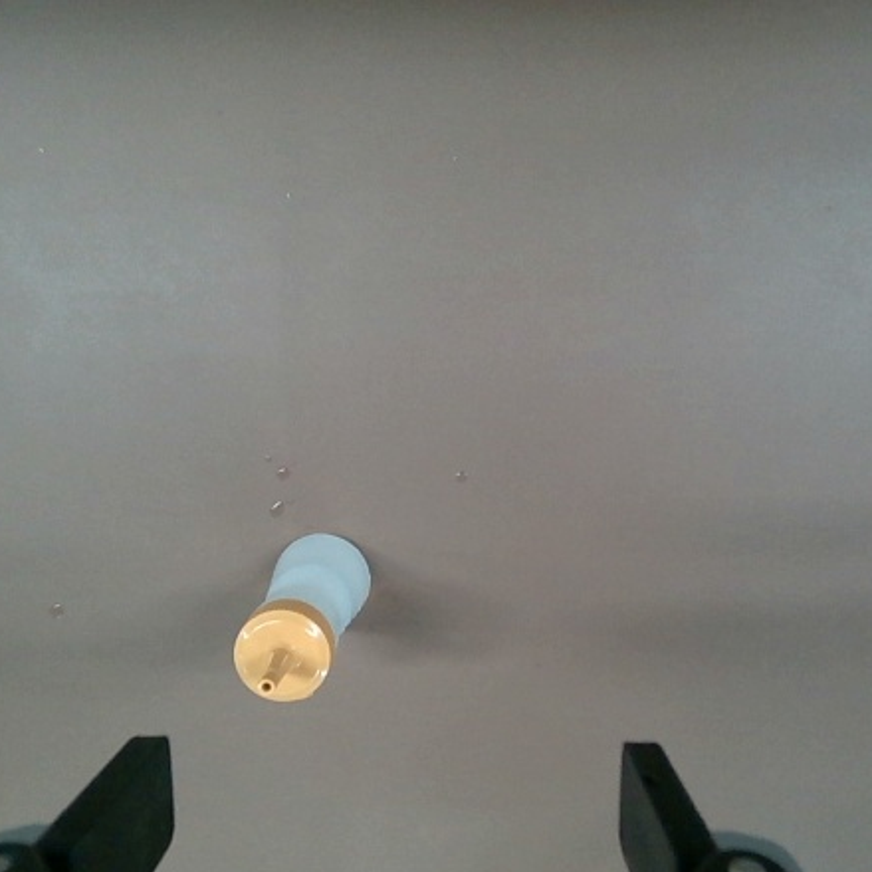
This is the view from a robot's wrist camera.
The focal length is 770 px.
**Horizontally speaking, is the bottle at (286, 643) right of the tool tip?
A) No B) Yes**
A) No

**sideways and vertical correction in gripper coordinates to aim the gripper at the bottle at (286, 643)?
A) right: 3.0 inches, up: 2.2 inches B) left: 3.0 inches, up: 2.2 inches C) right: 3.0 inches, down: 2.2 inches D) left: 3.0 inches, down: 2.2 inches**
D) left: 3.0 inches, down: 2.2 inches

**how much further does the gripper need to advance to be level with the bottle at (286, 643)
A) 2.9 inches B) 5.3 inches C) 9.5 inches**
C) 9.5 inches

